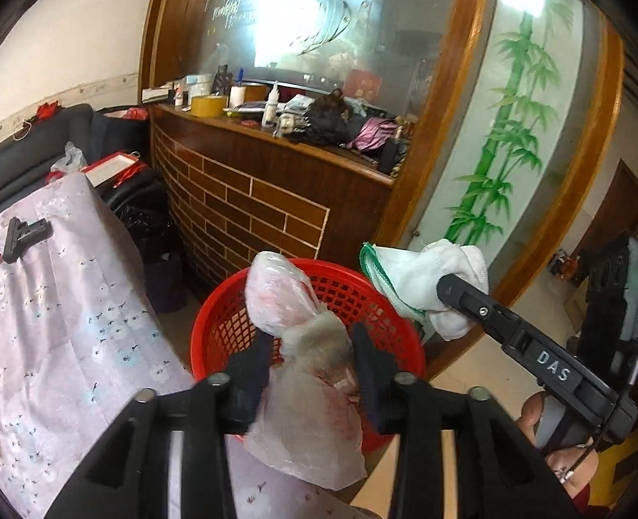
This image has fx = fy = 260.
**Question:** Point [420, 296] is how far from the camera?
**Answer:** 154 millimetres

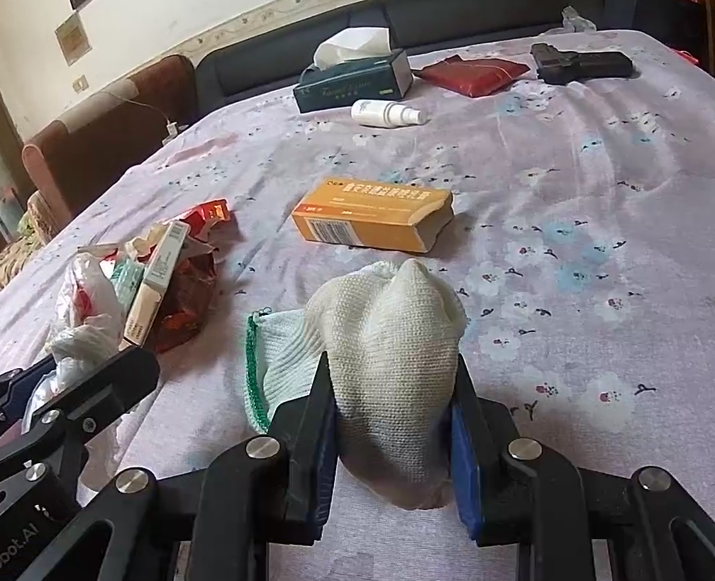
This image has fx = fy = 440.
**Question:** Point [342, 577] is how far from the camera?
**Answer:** 128 millimetres

